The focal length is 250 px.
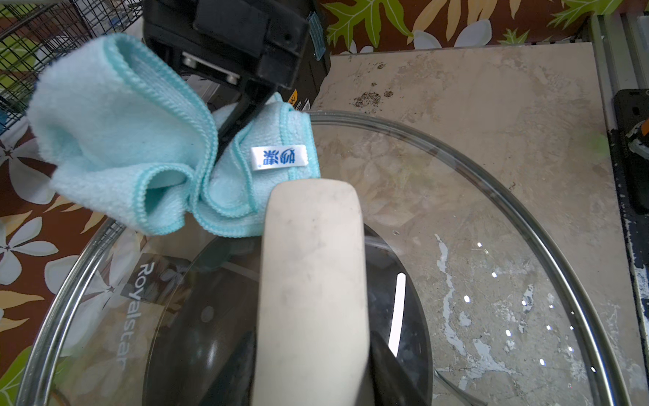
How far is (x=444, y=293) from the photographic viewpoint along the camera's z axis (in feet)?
1.055

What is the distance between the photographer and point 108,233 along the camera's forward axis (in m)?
0.160

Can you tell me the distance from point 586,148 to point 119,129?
546mm

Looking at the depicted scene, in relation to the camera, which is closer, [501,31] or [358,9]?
[501,31]

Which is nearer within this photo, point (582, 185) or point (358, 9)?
point (582, 185)

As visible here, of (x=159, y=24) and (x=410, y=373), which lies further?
(x=410, y=373)

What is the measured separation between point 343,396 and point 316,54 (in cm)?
57.5

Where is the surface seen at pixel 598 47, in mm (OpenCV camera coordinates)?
(486, -258, 462)

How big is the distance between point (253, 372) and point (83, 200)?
4.55 inches

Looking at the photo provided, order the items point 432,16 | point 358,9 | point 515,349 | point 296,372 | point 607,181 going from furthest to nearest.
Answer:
1. point 358,9
2. point 432,16
3. point 607,181
4. point 515,349
5. point 296,372

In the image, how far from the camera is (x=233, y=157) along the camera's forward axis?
0.152 meters

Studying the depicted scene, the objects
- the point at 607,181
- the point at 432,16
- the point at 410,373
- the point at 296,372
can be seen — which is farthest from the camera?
the point at 432,16

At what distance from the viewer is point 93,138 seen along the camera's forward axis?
0.353 ft

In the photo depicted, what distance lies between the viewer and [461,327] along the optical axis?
0.985ft

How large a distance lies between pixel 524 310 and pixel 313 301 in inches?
12.96

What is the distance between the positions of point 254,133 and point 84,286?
0.454 ft

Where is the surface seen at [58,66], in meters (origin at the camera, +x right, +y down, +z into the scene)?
(-0.103, -0.050, 0.092)

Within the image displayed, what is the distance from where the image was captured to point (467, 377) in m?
0.277

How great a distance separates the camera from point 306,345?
0.253 ft

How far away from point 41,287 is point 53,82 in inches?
19.20

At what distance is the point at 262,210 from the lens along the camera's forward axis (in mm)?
144

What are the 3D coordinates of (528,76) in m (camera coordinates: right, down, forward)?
(0.372, -0.216, 0.470)

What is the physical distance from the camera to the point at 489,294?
1.020ft
